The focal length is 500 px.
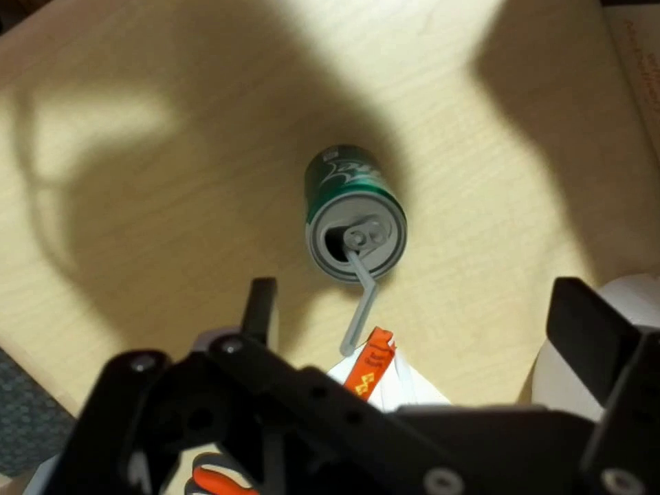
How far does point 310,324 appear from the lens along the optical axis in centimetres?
41.4

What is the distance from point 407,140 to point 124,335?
27.2 cm

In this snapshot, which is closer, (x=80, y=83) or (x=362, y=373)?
(x=80, y=83)

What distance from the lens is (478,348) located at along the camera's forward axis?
43.2 cm

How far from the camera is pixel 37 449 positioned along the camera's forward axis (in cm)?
83.5

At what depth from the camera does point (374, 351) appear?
42.0cm

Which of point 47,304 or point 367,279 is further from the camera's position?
point 47,304

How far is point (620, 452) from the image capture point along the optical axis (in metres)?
0.075

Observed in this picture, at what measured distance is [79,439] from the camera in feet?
0.281

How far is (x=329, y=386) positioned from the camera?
93 mm

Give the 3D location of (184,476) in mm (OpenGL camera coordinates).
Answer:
(-137, -215, -472)

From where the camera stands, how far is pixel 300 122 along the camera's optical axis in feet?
1.141

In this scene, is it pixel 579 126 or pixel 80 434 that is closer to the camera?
pixel 80 434

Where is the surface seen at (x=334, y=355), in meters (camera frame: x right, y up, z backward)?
(0.004, -0.091, -0.427)

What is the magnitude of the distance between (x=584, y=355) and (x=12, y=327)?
1.372ft

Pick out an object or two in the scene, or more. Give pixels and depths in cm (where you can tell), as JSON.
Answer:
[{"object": "orange packet", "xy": [372, 364], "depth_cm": 42.4}, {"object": "thin pale straw", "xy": [362, 309]}]

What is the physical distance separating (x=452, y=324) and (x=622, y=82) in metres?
0.214

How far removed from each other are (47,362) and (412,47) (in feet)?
1.238
